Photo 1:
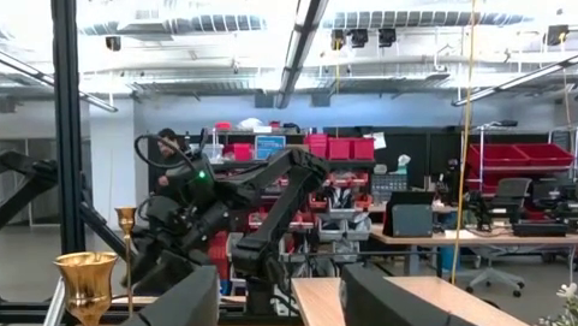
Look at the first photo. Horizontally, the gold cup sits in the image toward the left.
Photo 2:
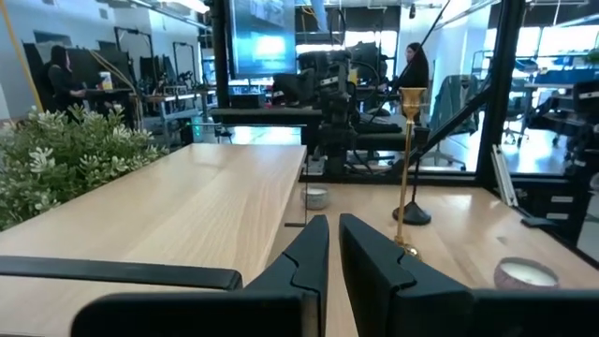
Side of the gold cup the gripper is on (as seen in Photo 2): left
